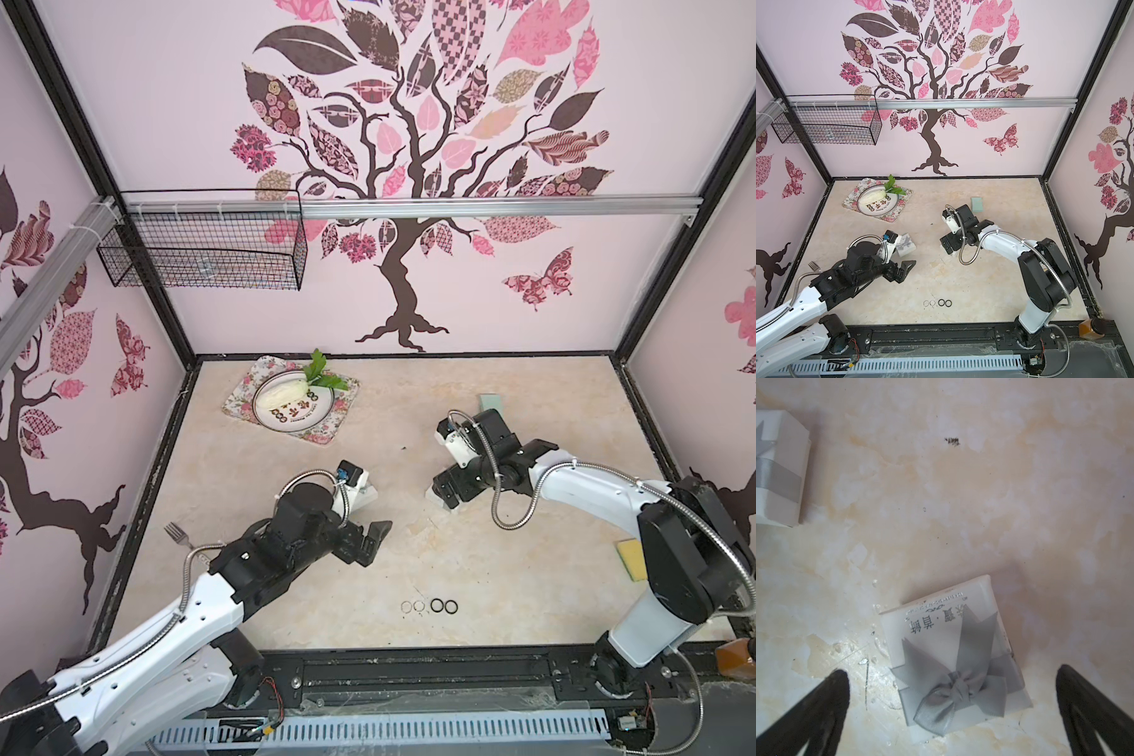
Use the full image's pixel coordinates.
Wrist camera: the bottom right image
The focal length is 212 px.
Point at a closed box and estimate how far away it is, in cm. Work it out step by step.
Pixel: (942, 636)
Endpoints: (896, 678), (1008, 641)
Span in the image = sqrt((1008 - 896)**2 + (678 - 641)**2) = 118 px
Physical span ~ 7.2 cm
Distance from the camera = focal length * physical span / span in the image = 212 * 7.2 / 118 = 12.9 cm
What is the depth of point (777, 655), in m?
0.170
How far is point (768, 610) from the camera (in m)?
0.174
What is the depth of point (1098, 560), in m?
0.161
